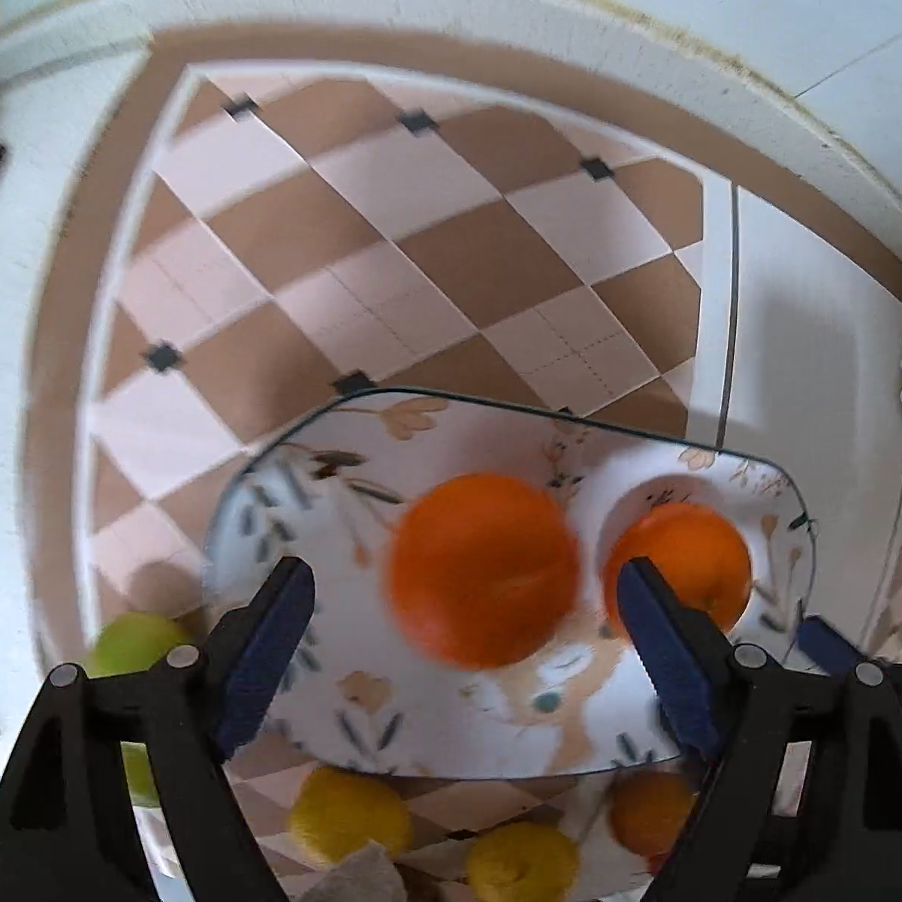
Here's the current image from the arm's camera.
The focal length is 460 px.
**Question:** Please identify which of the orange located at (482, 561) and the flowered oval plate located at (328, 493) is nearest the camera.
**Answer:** The orange.

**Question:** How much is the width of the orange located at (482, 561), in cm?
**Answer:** 5.9 cm.

